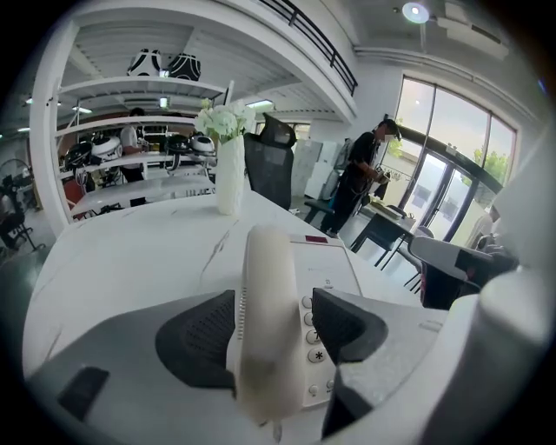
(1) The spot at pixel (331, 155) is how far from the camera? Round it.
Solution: 3.08 m
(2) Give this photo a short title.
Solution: Gripper over a desk phone
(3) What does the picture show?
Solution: A gripper is positioned around the handset of a white telephone on a white table, with a vase of flowers, shelves and people in a bright room behind it.
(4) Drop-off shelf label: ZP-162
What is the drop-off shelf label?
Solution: ZP-162
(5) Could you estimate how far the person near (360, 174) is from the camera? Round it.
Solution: 1.16 m
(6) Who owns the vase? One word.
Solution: Unknown
